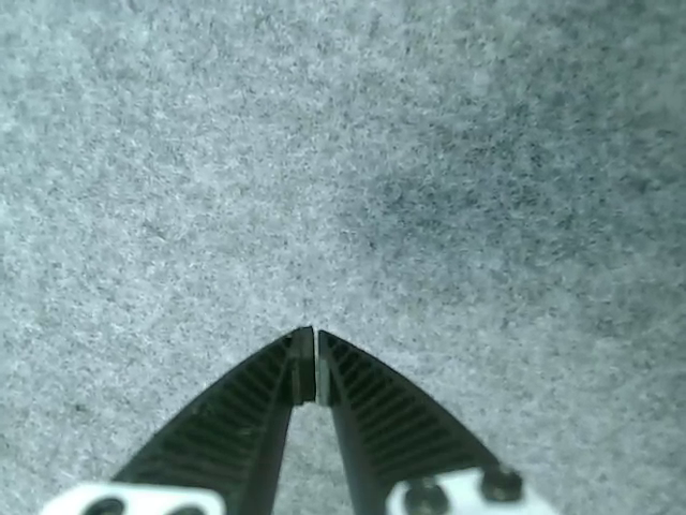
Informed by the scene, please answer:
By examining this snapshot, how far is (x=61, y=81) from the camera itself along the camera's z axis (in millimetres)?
154

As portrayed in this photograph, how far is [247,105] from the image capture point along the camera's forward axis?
15.2 cm

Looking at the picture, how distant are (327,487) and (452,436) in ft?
0.389

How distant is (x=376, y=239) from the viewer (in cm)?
16.1

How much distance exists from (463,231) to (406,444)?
8.6cm

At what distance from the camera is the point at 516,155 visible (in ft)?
0.491

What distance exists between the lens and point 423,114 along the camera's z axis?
14.9 centimetres

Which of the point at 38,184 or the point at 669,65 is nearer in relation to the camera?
the point at 669,65

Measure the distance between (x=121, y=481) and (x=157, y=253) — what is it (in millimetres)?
102

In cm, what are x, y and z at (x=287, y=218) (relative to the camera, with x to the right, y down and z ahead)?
(-1.8, -1.3, 16.1)

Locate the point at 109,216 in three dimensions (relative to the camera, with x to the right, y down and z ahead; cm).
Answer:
(-7.9, -1.4, 16.6)

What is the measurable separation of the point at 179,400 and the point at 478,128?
5.69 inches

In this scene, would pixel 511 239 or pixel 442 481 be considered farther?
pixel 511 239

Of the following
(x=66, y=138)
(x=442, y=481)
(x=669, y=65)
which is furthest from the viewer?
(x=66, y=138)

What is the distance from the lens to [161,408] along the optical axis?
0.186m

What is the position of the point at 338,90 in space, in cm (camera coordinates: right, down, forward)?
(-0.1, -5.1, 14.8)

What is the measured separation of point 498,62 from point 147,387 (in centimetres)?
16.6

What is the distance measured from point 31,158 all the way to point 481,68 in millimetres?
148

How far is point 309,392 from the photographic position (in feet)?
0.401

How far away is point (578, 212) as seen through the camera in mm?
153

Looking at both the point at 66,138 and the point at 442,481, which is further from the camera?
the point at 66,138

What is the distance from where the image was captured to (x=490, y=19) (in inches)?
5.49

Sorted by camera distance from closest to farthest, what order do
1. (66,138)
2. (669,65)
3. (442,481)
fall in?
(442,481)
(669,65)
(66,138)
